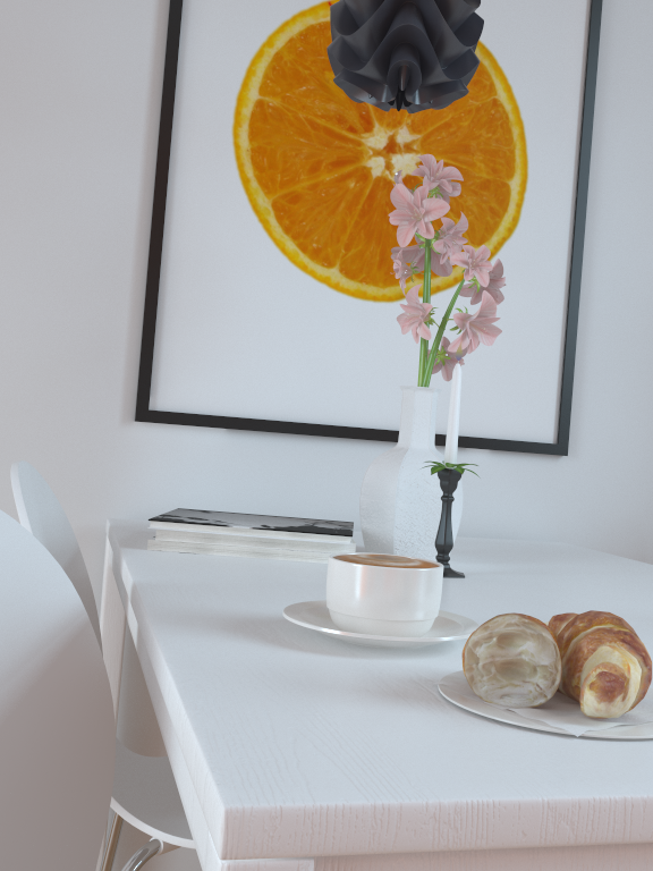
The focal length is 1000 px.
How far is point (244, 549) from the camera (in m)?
1.361
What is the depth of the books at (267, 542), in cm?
136.7
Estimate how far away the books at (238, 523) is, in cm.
136.1
